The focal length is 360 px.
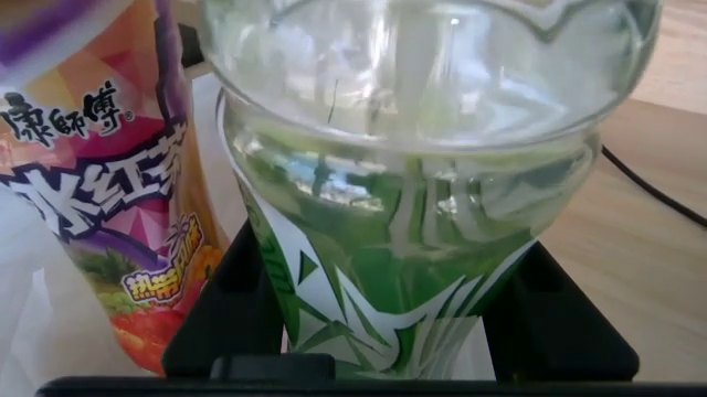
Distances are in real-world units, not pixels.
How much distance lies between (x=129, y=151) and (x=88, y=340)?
0.448ft

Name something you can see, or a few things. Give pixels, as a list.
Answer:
- green bottle (409, 243)

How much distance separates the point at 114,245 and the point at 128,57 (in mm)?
60

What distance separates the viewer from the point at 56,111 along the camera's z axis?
3.13 inches

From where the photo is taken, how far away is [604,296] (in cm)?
21.2

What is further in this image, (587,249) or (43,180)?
(587,249)

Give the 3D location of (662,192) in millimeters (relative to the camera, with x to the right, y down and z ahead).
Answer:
(242, -7, 277)

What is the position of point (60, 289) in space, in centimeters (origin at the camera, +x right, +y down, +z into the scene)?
(-15.3, 4.7, 19.0)

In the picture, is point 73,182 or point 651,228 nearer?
point 73,182

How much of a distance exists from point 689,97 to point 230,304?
19.04 inches

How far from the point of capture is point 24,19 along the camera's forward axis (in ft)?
0.221

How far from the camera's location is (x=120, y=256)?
4.62 inches

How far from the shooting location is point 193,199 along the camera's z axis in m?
0.127

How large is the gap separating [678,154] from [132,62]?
40.5cm

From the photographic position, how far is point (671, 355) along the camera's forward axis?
0.188m

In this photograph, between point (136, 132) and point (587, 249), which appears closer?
point (136, 132)

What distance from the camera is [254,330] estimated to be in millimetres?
72

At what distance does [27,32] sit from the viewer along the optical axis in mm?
69
